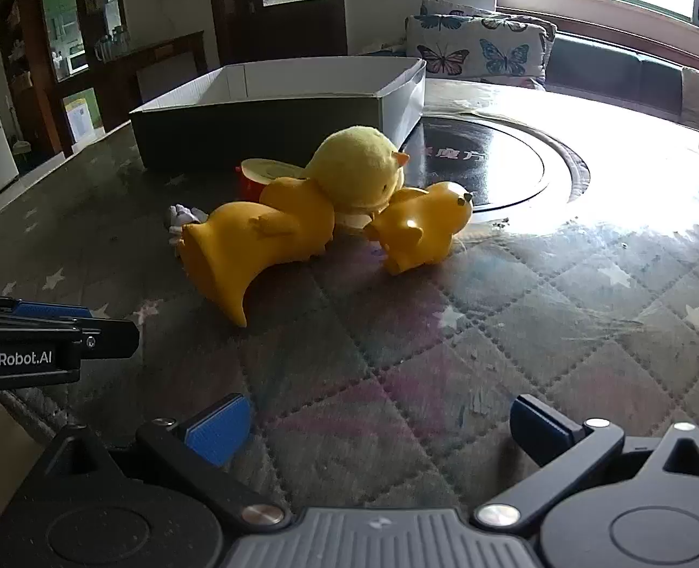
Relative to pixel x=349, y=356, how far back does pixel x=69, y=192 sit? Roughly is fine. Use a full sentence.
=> The offset in depth of pixel x=69, y=192 relative to pixel x=349, y=356 is 0.22m.
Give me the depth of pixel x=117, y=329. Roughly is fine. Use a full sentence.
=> The range from the camera to pixel x=117, y=329 is 0.16m.
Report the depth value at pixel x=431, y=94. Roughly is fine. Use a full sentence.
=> The camera is separated from pixel x=431, y=94 by 0.53m.
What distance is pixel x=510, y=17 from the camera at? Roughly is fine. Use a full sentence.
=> Pixel x=510, y=17 sits 1.38m from the camera.
